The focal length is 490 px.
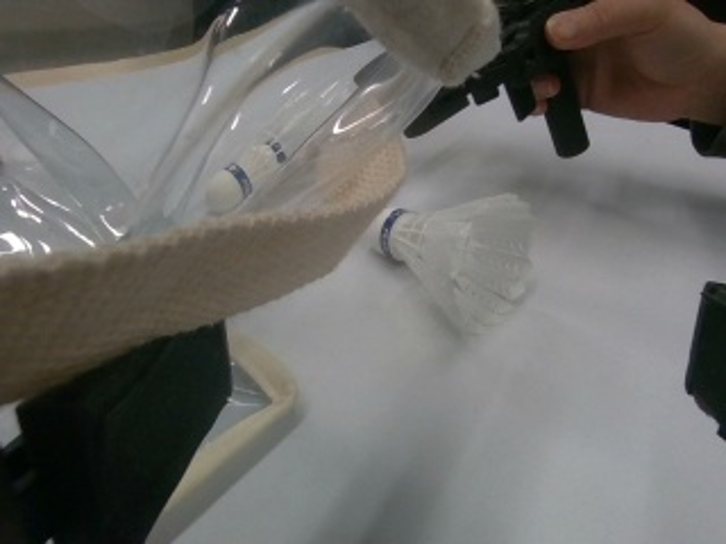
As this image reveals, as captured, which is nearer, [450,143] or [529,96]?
[529,96]

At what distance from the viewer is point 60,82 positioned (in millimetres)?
405

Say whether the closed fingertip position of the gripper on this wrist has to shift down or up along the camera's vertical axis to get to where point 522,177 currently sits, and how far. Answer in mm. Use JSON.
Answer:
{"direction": "up", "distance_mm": 78}

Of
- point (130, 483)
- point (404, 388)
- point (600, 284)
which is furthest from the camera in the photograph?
point (600, 284)

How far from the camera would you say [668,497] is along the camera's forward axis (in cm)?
16.2

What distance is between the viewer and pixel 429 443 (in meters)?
0.172

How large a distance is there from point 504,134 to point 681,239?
17.4 centimetres

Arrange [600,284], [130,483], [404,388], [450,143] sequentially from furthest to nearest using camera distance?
1. [450,143]
2. [600,284]
3. [404,388]
4. [130,483]

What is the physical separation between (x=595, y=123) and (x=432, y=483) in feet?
1.450

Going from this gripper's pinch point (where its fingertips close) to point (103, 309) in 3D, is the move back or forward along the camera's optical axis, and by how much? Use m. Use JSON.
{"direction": "back", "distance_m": 0.056}

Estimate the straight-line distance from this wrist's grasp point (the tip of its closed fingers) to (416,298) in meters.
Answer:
0.125

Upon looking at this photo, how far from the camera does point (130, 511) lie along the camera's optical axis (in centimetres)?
6.5

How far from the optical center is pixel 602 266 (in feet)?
0.908

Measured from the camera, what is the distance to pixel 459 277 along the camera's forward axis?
0.227 metres

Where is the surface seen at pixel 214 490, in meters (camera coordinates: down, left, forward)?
(0.065, 0.044, 0.151)

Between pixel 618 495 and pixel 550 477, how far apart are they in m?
0.024

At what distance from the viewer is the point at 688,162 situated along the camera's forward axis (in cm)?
43.1

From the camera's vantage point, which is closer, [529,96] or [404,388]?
[404,388]

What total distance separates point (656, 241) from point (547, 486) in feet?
0.709

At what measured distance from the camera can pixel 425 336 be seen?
0.707 ft

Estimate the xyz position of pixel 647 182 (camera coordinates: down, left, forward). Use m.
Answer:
(-0.073, -0.233, 0.381)

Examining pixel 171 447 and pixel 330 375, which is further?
pixel 330 375

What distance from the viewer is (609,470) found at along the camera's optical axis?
0.556 ft

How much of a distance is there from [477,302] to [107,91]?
340 mm

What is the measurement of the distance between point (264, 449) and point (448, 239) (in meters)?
0.116

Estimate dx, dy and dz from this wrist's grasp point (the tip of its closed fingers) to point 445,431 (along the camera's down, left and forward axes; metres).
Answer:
(0.051, -0.010, 0.065)

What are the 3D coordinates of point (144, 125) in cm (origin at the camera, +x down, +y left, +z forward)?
(-10.3, 15.2, 35.9)
